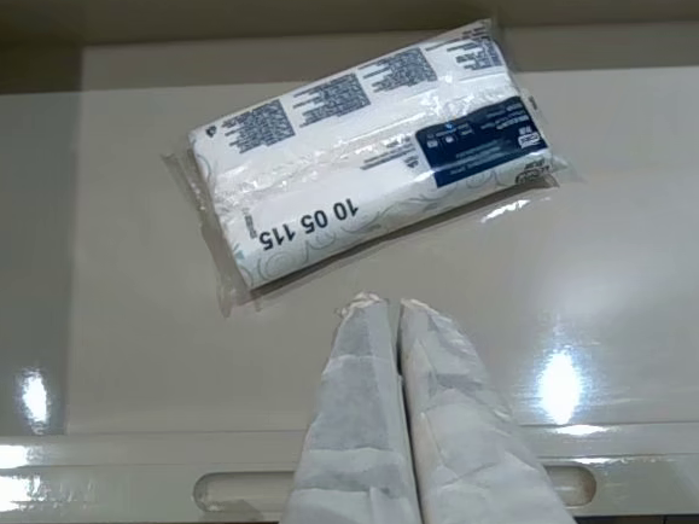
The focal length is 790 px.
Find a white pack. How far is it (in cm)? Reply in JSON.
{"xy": [370, 151], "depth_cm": 43.8}
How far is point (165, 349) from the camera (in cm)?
46.0
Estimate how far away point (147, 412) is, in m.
0.453
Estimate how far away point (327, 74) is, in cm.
49.2
